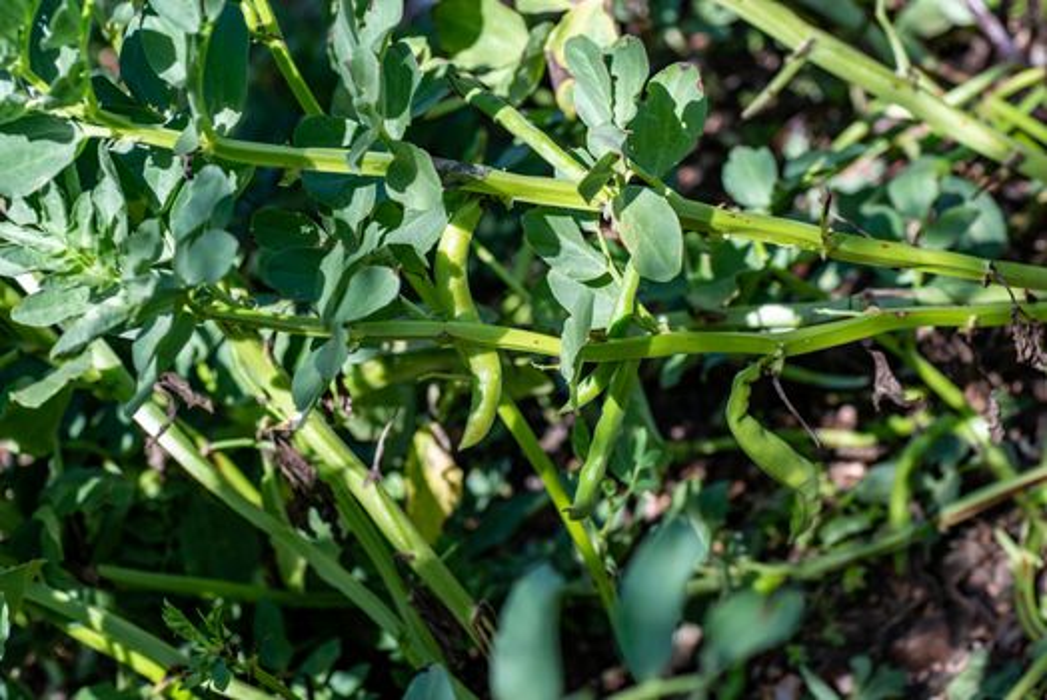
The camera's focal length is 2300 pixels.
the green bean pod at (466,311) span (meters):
0.12
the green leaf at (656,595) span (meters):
0.06
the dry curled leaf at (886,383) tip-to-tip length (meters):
0.03
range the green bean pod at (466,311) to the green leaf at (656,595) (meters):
0.44
